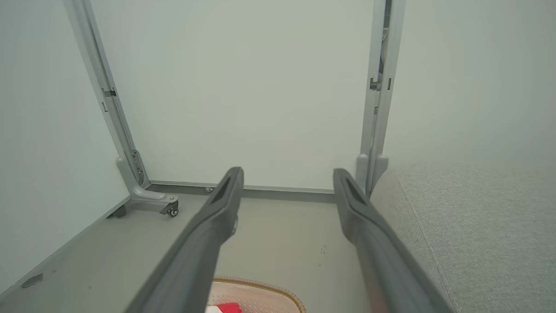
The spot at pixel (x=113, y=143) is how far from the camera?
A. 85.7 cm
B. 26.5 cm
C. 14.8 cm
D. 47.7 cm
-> A.
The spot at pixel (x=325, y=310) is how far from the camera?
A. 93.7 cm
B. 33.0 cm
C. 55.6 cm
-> C.
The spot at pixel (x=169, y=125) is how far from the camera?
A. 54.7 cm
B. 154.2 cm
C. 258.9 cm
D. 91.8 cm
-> D.
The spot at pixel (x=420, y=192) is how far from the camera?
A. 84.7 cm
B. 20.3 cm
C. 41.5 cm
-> C.
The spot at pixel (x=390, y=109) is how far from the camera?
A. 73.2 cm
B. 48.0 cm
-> A.
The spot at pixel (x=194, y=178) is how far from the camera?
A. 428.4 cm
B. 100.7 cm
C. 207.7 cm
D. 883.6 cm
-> B.
